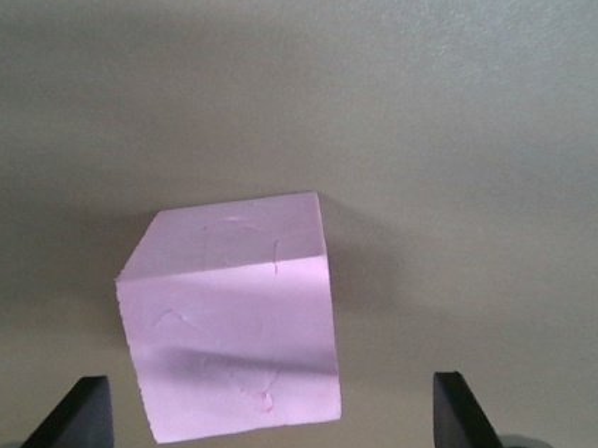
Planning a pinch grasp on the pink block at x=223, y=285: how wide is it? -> Somewhere near 62 millimeters.
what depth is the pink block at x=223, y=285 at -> Estimated at 163 millimeters.
